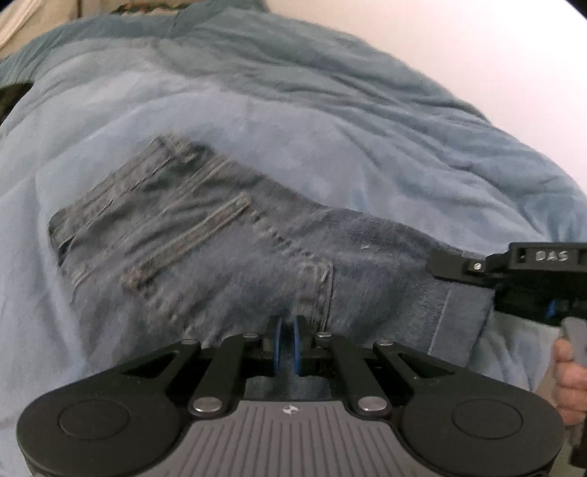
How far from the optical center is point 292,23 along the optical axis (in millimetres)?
688

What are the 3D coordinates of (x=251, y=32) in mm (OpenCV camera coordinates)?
(-130, -660, 703)

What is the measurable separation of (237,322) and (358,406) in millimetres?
121

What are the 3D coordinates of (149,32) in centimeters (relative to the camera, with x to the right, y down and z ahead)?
(-57.1, -83.8, 77.4)

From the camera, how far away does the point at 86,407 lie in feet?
0.144

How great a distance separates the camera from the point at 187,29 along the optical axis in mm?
828

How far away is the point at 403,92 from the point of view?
56.0 cm

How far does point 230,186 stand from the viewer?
224mm

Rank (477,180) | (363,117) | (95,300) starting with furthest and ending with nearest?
(363,117)
(477,180)
(95,300)

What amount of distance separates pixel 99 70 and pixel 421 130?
70.7 cm

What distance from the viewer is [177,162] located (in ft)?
0.740

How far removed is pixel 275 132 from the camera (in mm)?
295

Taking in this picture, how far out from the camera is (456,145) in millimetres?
457

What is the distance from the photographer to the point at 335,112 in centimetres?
50.8

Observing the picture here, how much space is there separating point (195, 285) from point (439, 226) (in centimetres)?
29.0

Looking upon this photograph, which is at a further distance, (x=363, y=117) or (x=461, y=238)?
(x=363, y=117)

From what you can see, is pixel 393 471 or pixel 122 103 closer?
pixel 393 471

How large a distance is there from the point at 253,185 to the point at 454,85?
2.274ft

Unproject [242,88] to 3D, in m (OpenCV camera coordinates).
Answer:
(-0.117, -0.354, 0.578)

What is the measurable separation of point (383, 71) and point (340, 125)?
13.42 inches

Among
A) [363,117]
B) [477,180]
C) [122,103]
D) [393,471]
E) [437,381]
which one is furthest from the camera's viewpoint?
[363,117]

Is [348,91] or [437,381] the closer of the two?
[437,381]

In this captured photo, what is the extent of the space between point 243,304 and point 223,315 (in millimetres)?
15
